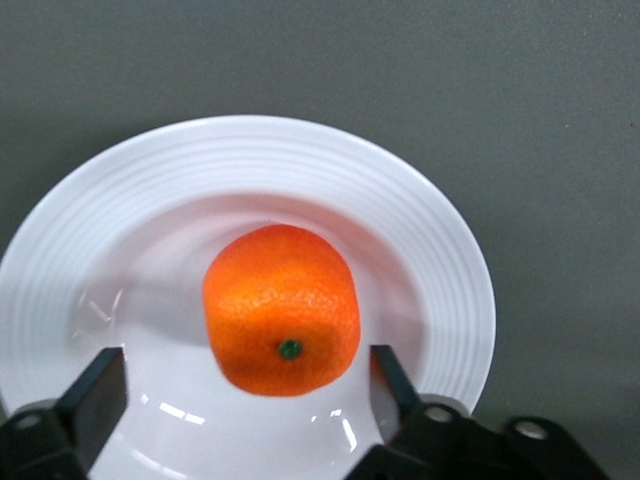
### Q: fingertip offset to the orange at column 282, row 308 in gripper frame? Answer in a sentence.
The move is 0.012 m right, 0.028 m up and 0.005 m back.

